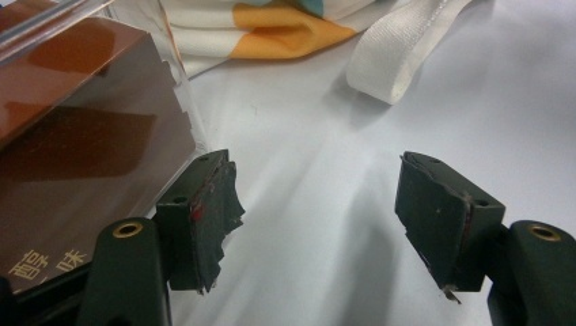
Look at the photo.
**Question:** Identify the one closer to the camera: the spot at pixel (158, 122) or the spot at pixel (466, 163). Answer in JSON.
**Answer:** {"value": "spot at pixel (158, 122)"}

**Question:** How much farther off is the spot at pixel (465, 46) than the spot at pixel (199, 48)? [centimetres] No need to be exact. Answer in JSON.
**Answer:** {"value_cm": 3}

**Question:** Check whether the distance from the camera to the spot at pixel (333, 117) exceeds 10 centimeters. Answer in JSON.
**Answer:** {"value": true}

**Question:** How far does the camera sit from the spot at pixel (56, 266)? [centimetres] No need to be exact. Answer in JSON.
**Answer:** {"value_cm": 8}

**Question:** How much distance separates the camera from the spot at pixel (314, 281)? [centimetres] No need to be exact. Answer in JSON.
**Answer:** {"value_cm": 10}

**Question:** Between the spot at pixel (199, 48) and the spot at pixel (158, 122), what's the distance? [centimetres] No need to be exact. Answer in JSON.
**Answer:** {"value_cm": 7}

